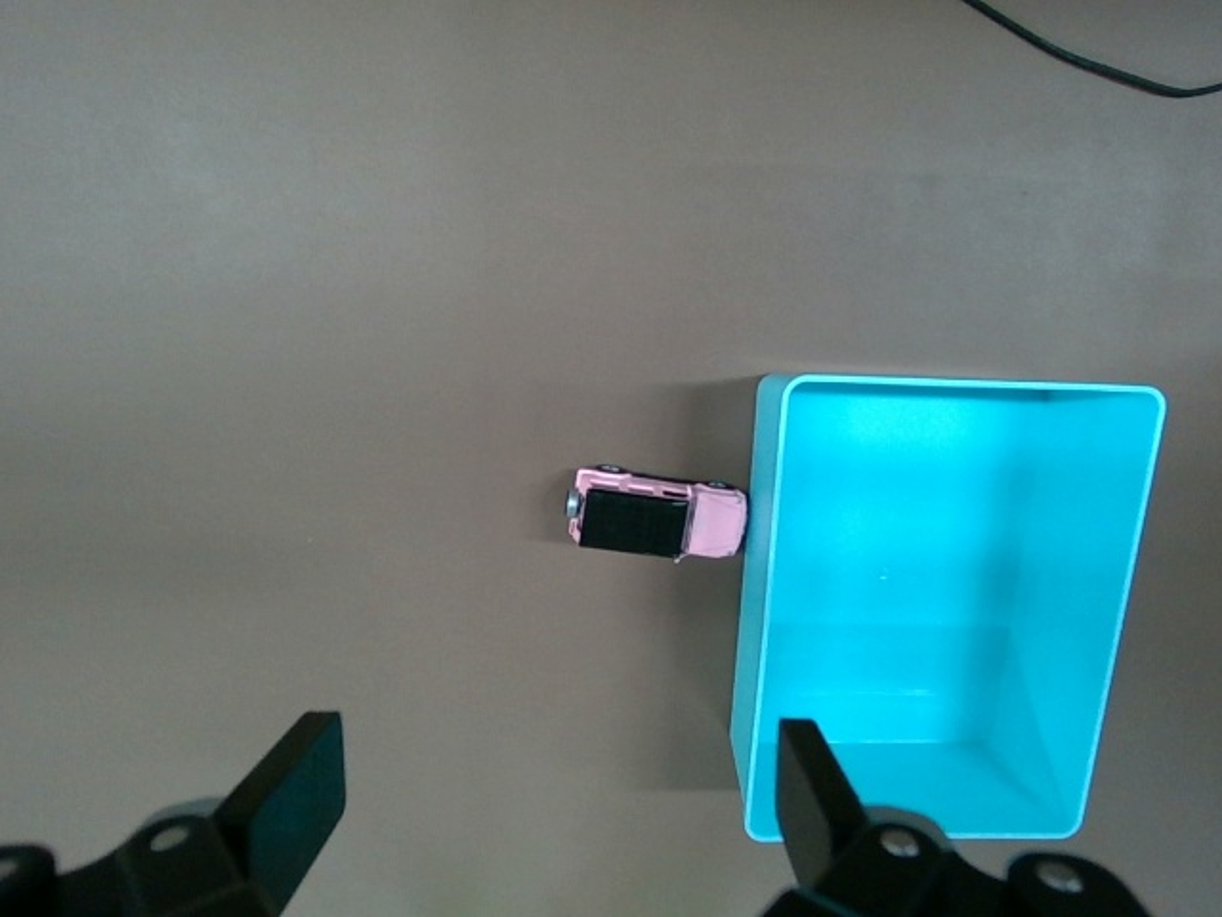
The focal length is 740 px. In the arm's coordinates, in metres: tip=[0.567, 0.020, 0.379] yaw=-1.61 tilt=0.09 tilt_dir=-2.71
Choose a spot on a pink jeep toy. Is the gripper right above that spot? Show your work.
Pink jeep toy: at (621, 511)
Spot straight below the gripper: (574, 442)
Gap right in the image: about 0.032 m
Gap up in the image: about -0.042 m
Image right, in the arm's axes = (cos(yaw), sin(yaw)) = (cos(-1.61), sin(-1.61)) = (-0.039, -0.999)
Image up, in the arm's axes = (-sin(yaw), cos(yaw)) = (0.999, -0.039)
Move = gap right * image right + gap up * image up = 0.032 * (-0.039, -0.999) + (-0.042) * (0.999, -0.039) = (-0.043, -0.030) m
Target = tip + move = (0.567, 0.020) + (-0.043, -0.030) = (0.524, -0.010) m
Length of the move = sqrt((-0.043)^2 + (-0.030)^2) = 0.052 m
Lined up (within 0.02 m)? 0.052 >= 0.02, so no
